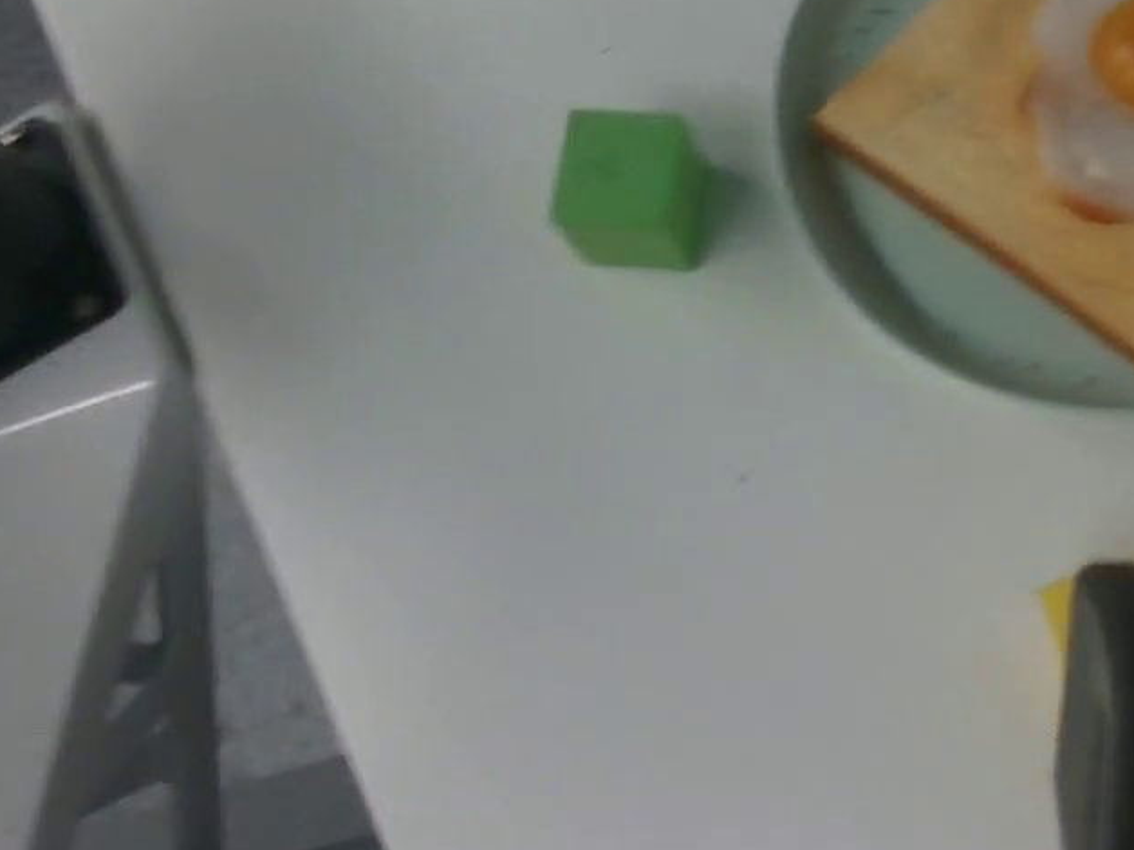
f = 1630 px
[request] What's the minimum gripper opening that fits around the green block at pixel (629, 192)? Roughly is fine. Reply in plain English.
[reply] I'd put it at 4 centimetres.
